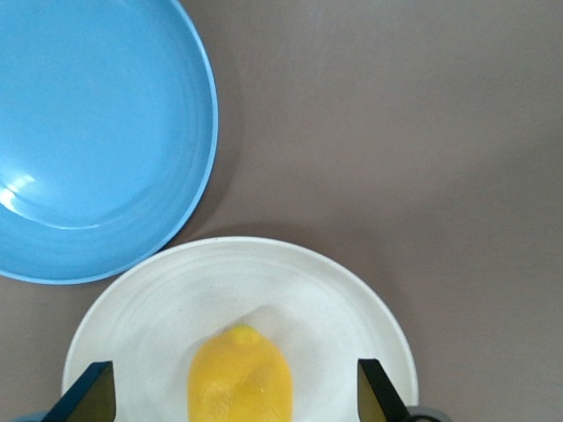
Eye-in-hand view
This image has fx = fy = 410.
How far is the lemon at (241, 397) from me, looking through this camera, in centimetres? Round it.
23 cm.
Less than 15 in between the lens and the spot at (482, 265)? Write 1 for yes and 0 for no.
1
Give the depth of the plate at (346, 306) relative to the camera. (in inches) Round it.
10 in.
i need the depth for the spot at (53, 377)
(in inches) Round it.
11 in.
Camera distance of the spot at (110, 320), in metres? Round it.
0.25 m.
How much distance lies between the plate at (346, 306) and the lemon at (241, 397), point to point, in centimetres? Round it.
8 cm.
